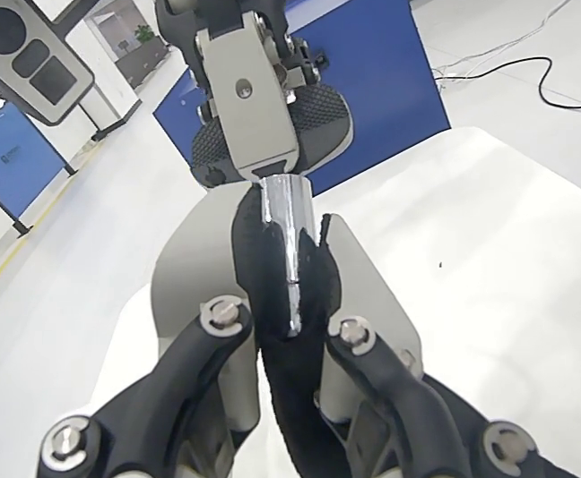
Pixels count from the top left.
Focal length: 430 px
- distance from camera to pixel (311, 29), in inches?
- About 23.0 inches.
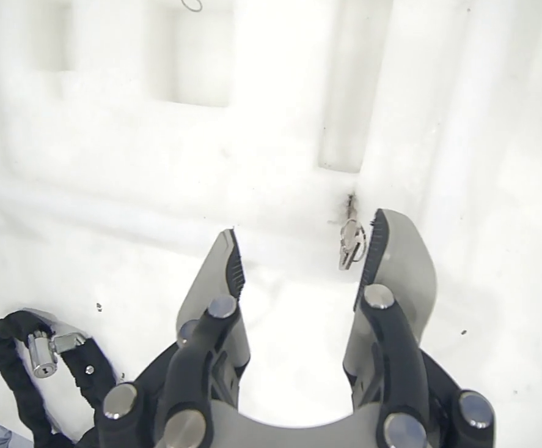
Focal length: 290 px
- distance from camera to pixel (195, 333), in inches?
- About 3.2 inches.
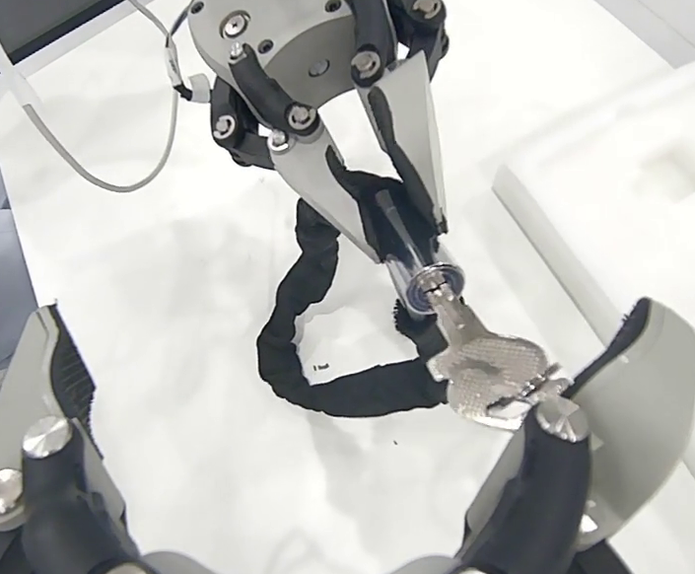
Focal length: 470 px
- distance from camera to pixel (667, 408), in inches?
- About 3.2 inches.
